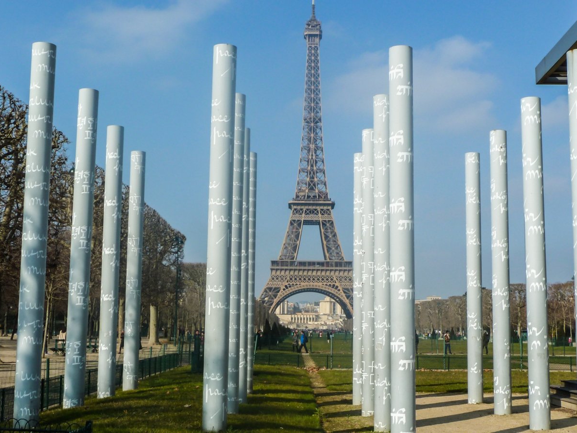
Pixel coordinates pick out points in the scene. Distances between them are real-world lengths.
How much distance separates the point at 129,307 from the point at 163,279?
2929 centimetres

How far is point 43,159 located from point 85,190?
2893 millimetres

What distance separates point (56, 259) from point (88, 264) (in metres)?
13.3

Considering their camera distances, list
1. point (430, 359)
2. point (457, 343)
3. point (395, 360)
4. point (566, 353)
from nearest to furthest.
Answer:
point (395, 360) < point (430, 359) < point (566, 353) < point (457, 343)

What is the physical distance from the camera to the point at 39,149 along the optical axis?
12678mm

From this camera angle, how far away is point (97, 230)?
116 ft

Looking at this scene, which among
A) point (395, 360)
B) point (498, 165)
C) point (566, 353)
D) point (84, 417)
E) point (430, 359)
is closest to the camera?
point (395, 360)

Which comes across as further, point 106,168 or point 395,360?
point 106,168

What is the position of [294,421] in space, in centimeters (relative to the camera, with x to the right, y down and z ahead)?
(11, 390, 1417)

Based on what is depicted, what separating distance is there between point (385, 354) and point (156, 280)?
3091cm

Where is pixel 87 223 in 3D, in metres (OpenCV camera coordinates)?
(-4.19, 0.16, 15.51)

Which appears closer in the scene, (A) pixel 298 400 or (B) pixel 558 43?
(B) pixel 558 43

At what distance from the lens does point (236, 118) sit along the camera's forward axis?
1623cm

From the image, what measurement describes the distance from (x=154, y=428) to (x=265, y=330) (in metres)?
43.6

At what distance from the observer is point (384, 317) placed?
46.8 ft

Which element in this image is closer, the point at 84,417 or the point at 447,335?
the point at 84,417

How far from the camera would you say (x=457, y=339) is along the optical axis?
240ft

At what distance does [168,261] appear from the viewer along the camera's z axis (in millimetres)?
50251

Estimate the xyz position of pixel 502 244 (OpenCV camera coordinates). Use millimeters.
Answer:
(4802, 632, 16757)

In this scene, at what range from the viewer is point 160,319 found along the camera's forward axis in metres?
71.2

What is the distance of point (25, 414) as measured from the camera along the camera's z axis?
1198cm

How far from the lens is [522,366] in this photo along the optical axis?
3559 centimetres

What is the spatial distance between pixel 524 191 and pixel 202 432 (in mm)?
7996
